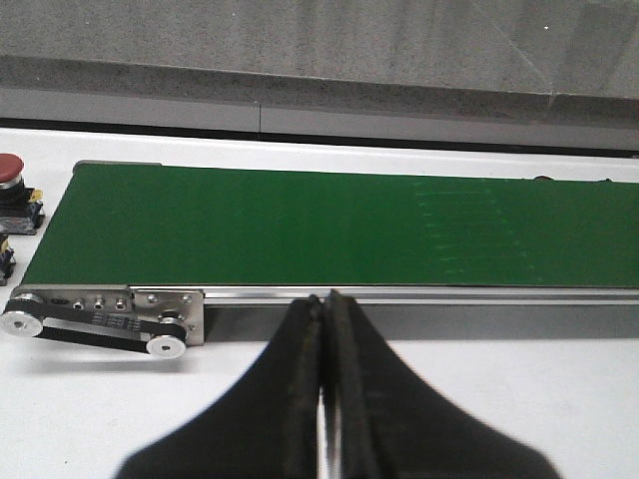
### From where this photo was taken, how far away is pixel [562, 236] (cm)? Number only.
44.6

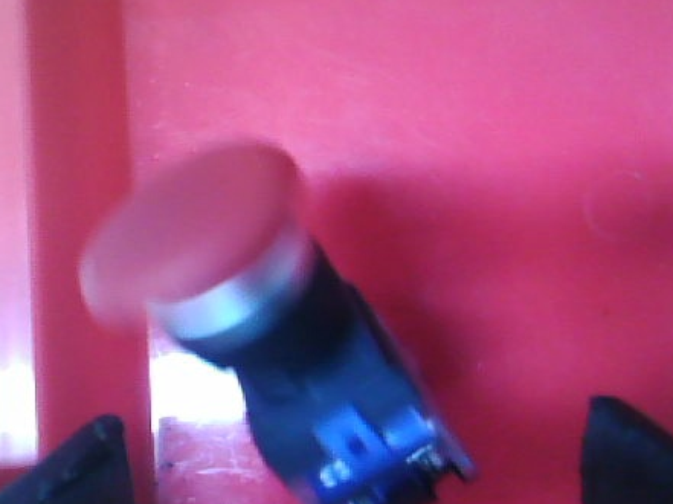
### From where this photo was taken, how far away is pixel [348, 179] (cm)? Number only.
17.6

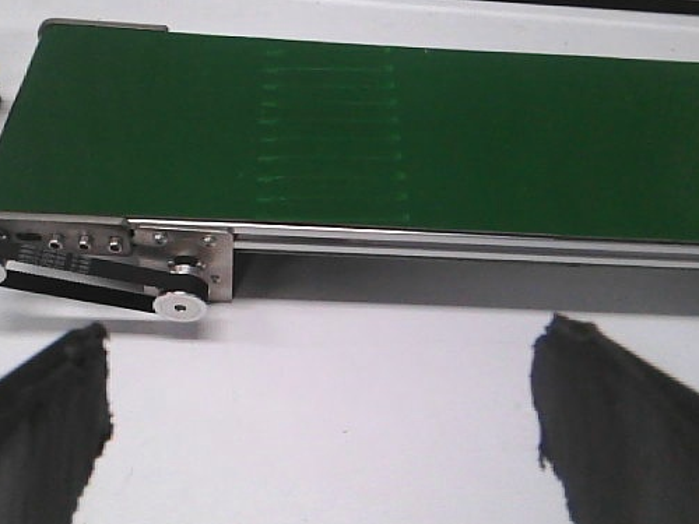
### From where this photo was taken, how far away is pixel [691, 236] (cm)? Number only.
36.8

